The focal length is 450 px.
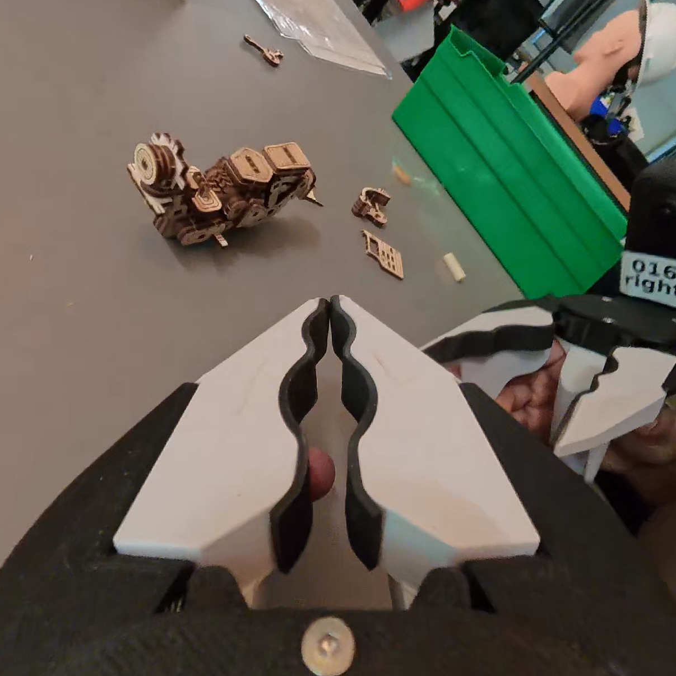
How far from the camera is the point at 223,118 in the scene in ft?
0.95

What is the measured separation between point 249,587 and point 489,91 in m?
0.49

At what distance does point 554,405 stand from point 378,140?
0.31 m

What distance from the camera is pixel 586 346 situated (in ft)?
0.86

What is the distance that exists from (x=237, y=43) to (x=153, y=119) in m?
0.16

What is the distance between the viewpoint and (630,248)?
0.27 meters

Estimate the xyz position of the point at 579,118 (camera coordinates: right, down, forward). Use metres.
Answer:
(0.838, -0.761, 1.566)

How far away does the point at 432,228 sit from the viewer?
0.42 m

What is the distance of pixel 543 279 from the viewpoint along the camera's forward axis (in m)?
0.48

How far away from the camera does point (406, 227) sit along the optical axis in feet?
1.26

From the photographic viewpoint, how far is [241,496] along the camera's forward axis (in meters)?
0.07

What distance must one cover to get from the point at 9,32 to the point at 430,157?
39.5 cm

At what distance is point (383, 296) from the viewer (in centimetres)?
30.3

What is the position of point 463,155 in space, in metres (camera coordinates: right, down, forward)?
(0.135, -0.195, 0.481)

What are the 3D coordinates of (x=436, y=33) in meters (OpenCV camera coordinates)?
(0.633, -1.952, 2.893)

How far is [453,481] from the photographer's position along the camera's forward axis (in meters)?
0.07
